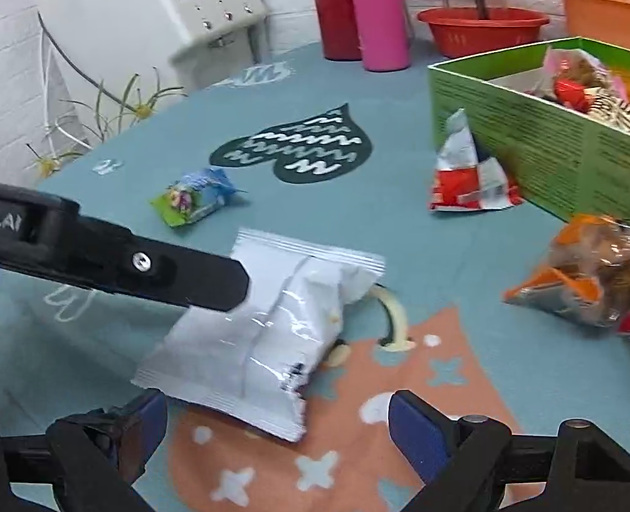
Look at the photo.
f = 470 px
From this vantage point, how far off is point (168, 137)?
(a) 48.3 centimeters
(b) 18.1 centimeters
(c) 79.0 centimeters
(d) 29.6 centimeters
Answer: (a) 48.3 centimeters
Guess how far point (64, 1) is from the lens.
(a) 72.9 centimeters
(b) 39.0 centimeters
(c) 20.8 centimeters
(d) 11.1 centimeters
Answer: (a) 72.9 centimeters
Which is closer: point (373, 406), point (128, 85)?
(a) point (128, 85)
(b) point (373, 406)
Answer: (b) point (373, 406)
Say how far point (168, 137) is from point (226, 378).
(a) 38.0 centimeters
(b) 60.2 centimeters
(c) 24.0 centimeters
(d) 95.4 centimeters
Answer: (a) 38.0 centimeters
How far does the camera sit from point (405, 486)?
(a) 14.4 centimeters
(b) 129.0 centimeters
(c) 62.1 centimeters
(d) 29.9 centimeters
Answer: (a) 14.4 centimeters
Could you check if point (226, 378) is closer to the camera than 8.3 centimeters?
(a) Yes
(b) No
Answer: (b) No
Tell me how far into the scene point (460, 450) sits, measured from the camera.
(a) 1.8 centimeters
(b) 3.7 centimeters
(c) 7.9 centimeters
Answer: (c) 7.9 centimeters
